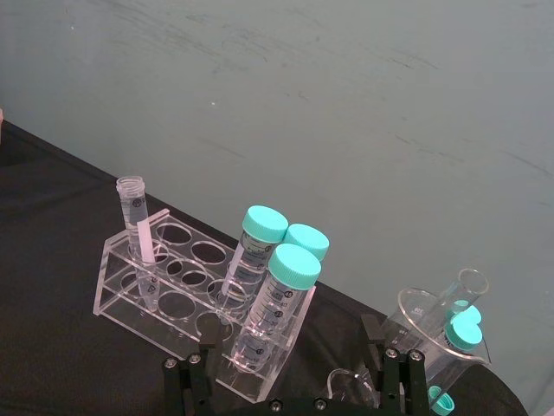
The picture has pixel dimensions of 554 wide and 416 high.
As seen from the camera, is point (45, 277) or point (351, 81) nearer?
point (45, 277)

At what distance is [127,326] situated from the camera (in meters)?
0.280

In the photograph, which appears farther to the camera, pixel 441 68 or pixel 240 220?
pixel 240 220

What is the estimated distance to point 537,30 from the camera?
0.567 meters

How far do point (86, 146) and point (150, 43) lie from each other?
1.130ft

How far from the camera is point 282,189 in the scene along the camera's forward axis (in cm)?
80.2

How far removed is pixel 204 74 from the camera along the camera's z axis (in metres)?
0.760

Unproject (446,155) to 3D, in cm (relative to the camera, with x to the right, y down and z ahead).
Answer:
(33.8, -10.6, 67.2)

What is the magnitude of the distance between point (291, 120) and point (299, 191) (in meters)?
0.163

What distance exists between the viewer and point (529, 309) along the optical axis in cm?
72.6

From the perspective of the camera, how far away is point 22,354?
0.770ft

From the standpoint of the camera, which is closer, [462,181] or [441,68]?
[441,68]

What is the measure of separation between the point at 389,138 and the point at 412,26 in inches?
8.03

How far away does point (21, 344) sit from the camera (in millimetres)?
239

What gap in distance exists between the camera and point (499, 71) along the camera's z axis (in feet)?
1.968

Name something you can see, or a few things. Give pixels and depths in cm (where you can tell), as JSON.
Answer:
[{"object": "clear acrylic rack", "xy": [117, 290]}, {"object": "glass cup", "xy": [433, 333]}, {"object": "test tube", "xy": [132, 227], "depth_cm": 24.6}]

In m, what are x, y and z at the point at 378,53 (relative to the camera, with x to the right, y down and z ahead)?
(0.196, -0.296, 0.646)

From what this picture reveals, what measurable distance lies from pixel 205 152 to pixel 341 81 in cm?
35.6
